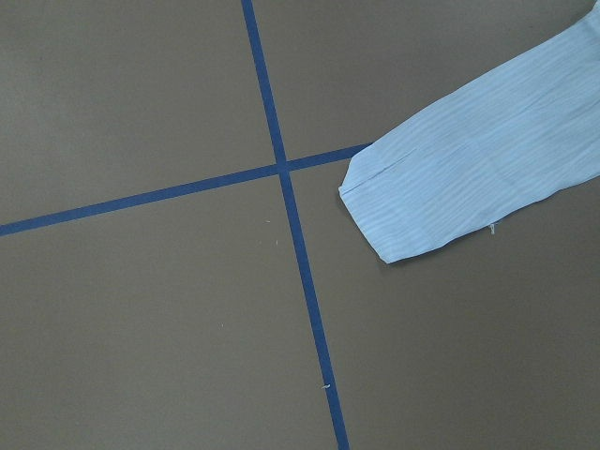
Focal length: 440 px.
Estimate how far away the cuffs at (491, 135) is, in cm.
40.7
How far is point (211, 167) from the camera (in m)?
0.411
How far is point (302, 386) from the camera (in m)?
0.394
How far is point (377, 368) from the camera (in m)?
0.393
